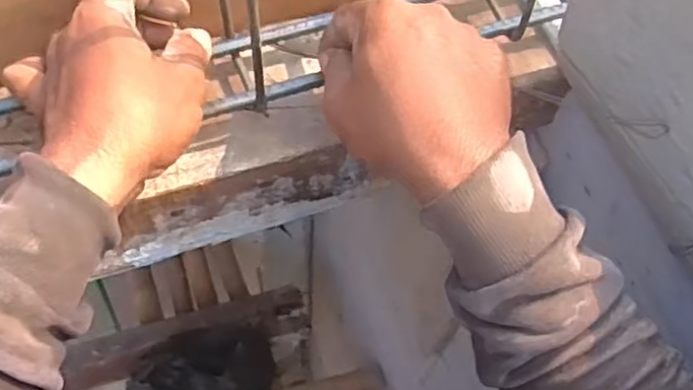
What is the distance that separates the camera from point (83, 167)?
312 mm

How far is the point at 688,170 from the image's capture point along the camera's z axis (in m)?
0.355

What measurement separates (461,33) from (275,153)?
0.475 feet

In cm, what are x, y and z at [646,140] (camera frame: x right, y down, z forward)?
(17.1, -3.1, 38.0)

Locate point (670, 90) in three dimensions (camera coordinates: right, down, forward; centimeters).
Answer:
(16.9, -5.4, 35.1)

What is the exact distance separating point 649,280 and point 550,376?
0.556 ft

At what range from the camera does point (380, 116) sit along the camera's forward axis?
1.090 ft

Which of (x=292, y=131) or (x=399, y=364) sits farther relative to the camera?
(x=399, y=364)

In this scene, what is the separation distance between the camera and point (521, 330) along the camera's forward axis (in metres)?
0.323

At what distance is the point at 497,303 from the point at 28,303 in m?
0.215

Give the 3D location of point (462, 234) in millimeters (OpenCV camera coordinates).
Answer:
(56, 19, 322)

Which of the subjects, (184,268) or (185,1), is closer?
(185,1)

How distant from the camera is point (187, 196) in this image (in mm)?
430

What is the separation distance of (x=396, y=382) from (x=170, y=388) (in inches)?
18.76

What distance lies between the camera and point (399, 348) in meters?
1.409

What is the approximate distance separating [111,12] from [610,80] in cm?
28.6

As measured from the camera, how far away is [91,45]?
0.343 meters

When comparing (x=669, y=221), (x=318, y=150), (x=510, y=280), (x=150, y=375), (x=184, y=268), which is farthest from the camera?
(x=184, y=268)

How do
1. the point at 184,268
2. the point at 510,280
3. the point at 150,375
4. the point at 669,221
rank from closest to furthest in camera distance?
the point at 510,280 → the point at 669,221 → the point at 150,375 → the point at 184,268

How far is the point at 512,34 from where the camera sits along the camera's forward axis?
463mm

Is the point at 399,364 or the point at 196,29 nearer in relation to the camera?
the point at 196,29

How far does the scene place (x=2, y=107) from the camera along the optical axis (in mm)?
416

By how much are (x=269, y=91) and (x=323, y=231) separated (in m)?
1.403
